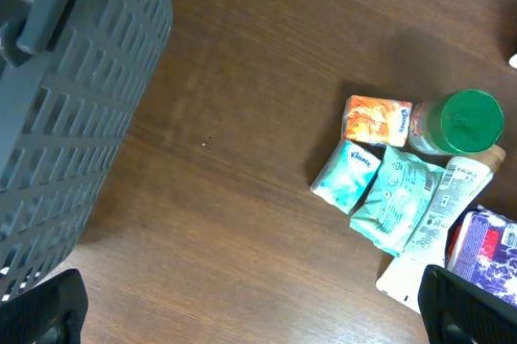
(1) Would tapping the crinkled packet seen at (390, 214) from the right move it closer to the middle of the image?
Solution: Yes
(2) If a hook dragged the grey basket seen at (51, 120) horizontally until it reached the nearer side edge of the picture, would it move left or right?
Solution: Left
